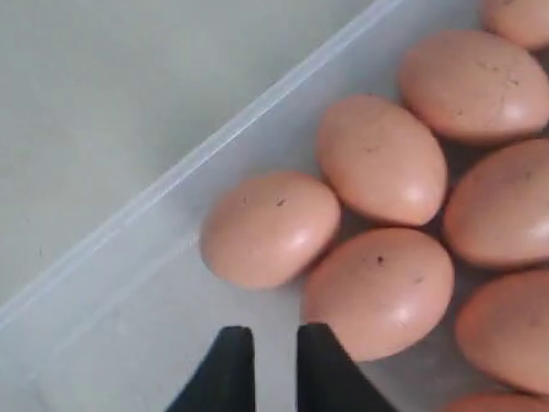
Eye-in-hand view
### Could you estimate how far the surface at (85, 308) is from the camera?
27.3 cm

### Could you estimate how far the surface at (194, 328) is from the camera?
26.4 cm

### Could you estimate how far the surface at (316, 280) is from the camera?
22.1 cm

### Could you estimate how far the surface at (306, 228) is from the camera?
22.0 cm

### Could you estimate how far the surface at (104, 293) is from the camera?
27.3 cm

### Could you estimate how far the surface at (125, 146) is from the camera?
28.7 cm

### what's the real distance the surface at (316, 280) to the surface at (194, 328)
7.1 cm

